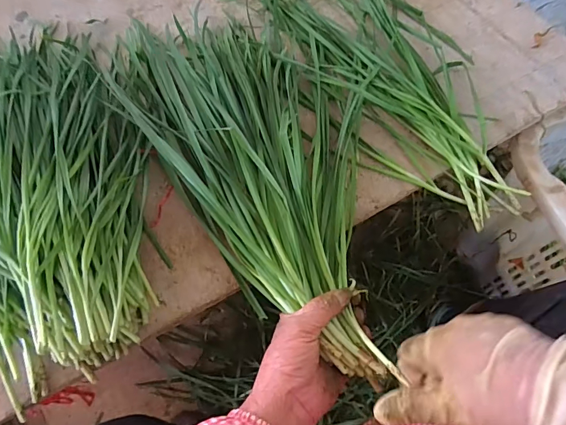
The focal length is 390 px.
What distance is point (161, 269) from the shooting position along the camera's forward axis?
39.4cm

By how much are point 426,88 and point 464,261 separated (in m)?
0.379

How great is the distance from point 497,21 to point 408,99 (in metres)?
0.203

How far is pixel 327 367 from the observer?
333 millimetres

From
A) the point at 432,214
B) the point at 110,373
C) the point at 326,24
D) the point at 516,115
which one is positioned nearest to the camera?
the point at 516,115

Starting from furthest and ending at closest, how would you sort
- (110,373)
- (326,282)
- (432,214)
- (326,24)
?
(432,214), (110,373), (326,24), (326,282)

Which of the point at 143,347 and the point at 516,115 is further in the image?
the point at 143,347

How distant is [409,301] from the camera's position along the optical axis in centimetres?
66.3

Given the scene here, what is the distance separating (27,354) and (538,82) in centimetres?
60.9

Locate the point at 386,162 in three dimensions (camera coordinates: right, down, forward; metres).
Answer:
(0.113, -0.055, 0.433)

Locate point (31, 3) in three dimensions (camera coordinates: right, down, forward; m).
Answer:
(-0.377, -0.313, 0.592)

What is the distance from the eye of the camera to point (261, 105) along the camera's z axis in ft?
1.473

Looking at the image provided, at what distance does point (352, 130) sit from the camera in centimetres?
43.2

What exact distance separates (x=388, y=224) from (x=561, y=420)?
59.1 cm

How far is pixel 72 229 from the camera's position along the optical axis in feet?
1.118

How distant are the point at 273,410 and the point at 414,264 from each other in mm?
490

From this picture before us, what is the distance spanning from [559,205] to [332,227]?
25.2 cm

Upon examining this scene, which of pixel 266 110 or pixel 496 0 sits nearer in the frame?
pixel 266 110

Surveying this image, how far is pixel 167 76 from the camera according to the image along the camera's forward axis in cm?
48.0

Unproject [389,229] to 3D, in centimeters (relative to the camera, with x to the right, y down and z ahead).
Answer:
(21.1, 3.4, 78.2)

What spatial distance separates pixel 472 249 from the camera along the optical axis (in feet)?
2.227

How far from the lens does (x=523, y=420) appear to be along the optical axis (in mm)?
222
